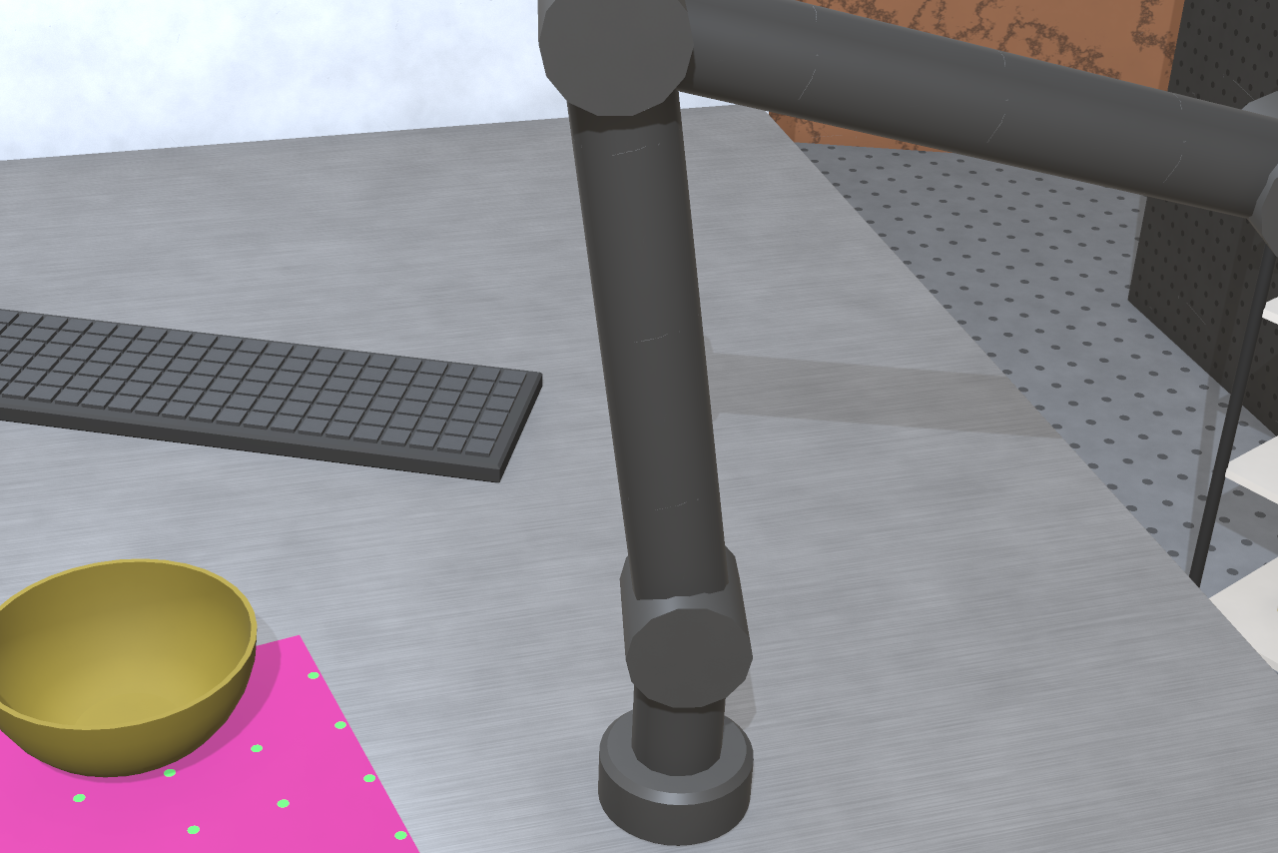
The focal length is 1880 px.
Question: please estimate depth for the keyboard located at [264, 396]
Answer: Approximately 128.4 cm.

Question: Tell me how much more distant the surface at [117, 348] is than the surface at [682, 752].
Answer: Approximately 39.8 cm.

Question: Depth to the bowl located at [123, 664], please.
Answer: Approximately 103.5 cm.

Question: What depth does the camera see the surface at [22, 416] at?
Answer: Approximately 126.8 cm.

Question: In this image, which is closer: the surface at [177, 698] or the surface at [1119, 194]?
Answer: The surface at [177, 698].

Question: How far is the surface at [139, 655] from where the picture was taken?
Answer: Approximately 103.8 cm.

Question: Find the distance between the surface at [503, 610] and the camera.
Answer: Approximately 111.3 cm.

